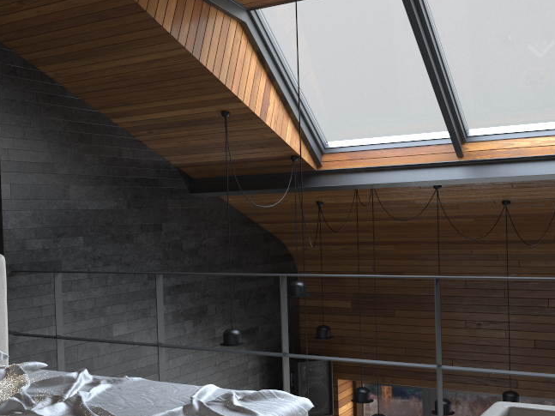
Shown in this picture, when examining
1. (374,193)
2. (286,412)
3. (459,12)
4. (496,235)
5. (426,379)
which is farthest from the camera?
(426,379)

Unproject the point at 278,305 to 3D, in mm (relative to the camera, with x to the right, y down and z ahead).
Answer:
(9, 1176, 9119)

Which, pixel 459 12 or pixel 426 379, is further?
pixel 426 379

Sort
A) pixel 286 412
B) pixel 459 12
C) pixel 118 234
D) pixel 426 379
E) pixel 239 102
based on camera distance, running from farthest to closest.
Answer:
pixel 426 379
pixel 118 234
pixel 239 102
pixel 459 12
pixel 286 412

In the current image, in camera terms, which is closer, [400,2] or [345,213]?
[400,2]

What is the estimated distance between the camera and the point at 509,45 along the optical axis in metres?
5.67

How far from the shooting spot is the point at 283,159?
6900mm

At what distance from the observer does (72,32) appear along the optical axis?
5.32 metres

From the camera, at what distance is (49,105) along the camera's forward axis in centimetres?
600

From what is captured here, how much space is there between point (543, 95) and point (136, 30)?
3.10 m

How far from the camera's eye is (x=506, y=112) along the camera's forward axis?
243 inches

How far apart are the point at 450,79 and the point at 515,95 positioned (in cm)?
51

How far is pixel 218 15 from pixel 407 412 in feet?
19.0

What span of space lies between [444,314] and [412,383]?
3.02 feet

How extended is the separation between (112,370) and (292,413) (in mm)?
4390

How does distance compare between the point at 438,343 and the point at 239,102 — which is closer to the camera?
the point at 438,343

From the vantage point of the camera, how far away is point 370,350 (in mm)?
9127

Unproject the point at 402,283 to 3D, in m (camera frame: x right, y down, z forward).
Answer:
(1.46, 0.88, 8.92)

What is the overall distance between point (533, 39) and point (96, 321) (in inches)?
161

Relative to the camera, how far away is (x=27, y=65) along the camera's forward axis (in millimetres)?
5821

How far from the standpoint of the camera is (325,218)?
8.23m

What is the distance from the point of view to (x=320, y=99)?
666 centimetres

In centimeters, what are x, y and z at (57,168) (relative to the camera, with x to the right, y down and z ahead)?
(-177, -32, 605)
